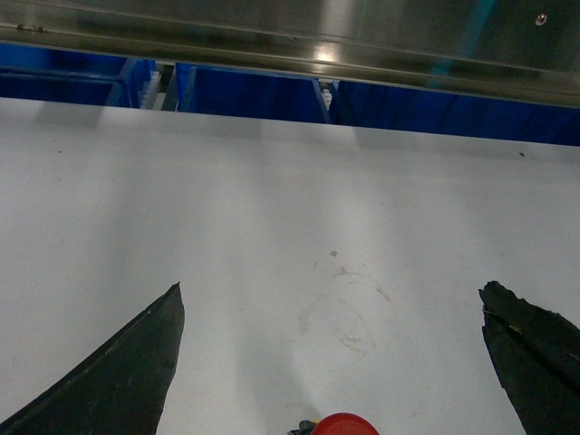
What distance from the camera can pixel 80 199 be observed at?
299 millimetres

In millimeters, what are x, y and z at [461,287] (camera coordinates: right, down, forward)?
(141, 52, 313)

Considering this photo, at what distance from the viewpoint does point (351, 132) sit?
0.410 meters

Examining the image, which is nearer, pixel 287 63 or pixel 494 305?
pixel 494 305

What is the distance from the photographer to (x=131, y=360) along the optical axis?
0.254 feet

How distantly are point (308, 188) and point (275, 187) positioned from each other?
31 mm

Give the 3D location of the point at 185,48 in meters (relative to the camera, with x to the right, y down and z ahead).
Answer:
(-0.091, -0.148, 0.300)

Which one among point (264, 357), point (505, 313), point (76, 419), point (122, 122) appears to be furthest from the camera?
point (122, 122)

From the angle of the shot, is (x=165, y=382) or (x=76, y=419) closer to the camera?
(x=76, y=419)

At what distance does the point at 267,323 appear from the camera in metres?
0.263

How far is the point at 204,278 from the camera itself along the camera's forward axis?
0.904 feet

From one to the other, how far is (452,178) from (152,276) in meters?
0.317

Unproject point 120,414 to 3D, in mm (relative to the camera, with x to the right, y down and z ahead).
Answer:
(-36, 38, 74)

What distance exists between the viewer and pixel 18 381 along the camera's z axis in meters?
0.218

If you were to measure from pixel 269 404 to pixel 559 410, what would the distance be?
188 millimetres

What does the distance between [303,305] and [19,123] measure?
30.9cm

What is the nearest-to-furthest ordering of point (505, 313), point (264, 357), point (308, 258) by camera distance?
1. point (505, 313)
2. point (264, 357)
3. point (308, 258)

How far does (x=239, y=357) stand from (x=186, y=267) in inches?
3.14

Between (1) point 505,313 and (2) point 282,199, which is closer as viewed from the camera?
(1) point 505,313

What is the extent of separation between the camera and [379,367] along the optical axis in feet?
0.847

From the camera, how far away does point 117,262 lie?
27.2 cm

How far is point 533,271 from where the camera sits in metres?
0.340

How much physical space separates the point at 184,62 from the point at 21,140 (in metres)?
0.163
